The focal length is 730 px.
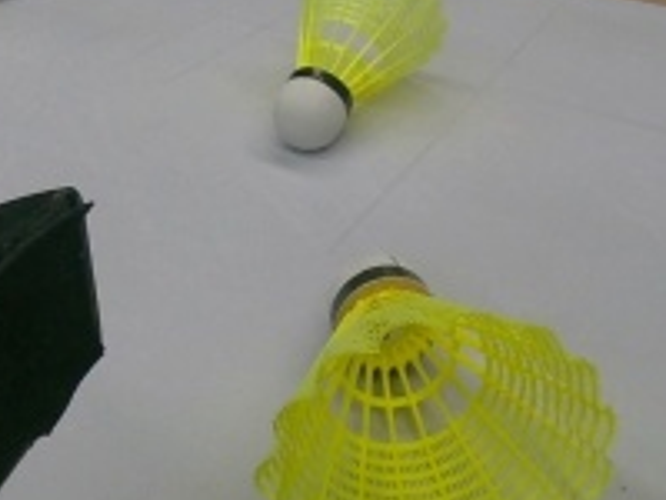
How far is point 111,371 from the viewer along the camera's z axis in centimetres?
19.2

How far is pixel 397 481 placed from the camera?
0.163 m

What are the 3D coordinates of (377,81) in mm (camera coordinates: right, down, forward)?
(18, -65, 277)

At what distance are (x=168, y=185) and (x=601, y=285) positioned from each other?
5.82 inches

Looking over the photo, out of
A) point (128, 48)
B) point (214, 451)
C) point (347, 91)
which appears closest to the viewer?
point (214, 451)

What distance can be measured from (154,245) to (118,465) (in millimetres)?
78

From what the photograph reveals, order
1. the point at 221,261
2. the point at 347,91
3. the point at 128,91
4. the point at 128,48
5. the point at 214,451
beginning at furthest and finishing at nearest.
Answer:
the point at 128,48
the point at 128,91
the point at 347,91
the point at 221,261
the point at 214,451

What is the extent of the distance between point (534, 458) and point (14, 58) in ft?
0.942

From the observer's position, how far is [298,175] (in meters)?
0.261

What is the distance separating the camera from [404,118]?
292 mm

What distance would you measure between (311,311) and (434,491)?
6.5 centimetres

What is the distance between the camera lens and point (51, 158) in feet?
0.878

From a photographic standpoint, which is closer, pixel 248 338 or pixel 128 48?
pixel 248 338

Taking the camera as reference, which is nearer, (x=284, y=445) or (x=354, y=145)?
(x=284, y=445)

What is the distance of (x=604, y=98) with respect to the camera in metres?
0.308

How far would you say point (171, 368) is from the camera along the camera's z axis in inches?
7.58

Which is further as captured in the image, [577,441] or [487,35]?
[487,35]

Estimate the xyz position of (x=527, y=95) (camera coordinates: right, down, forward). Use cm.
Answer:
(8.6, -6.8, 30.9)

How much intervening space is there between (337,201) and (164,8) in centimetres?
19.1

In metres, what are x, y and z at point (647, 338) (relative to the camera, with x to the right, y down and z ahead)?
(0.089, 0.025, 0.200)

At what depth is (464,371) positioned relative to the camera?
174 millimetres

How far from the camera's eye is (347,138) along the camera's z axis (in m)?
0.280

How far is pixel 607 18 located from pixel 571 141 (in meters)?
0.139
